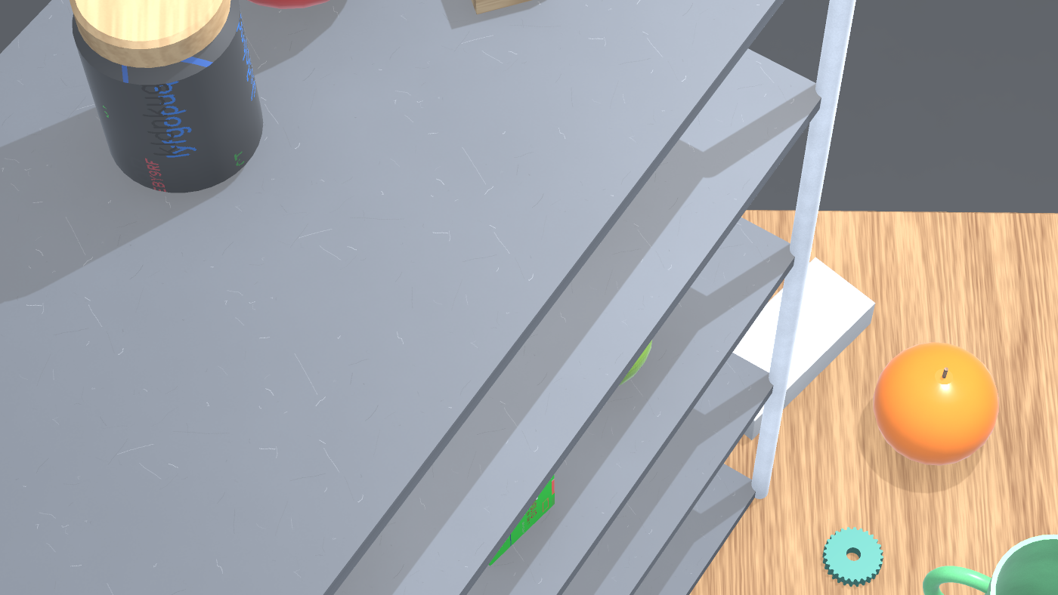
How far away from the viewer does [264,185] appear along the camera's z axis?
86.1cm

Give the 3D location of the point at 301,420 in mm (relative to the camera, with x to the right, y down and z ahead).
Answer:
(-82, 45, 809)

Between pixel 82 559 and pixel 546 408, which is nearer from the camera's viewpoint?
pixel 82 559

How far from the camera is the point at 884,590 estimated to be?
4.607ft

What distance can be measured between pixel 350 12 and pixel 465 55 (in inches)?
2.04

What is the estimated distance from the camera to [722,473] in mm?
1436

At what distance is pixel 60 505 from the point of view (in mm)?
793

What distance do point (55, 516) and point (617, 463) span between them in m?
0.392

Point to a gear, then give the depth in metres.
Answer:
[849,567], 1.403 metres

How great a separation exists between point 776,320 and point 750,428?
0.251 ft

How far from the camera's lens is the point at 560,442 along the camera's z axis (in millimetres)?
964

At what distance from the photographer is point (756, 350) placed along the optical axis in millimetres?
1460

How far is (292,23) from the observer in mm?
900

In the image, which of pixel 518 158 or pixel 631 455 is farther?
pixel 631 455

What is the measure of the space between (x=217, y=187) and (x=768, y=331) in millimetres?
670

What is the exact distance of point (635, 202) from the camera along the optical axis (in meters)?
1.026

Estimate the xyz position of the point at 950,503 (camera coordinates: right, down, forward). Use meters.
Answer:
(0.271, 0.133, 1.434)

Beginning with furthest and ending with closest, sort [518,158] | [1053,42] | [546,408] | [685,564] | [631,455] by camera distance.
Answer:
[1053,42] > [685,564] > [631,455] > [546,408] > [518,158]
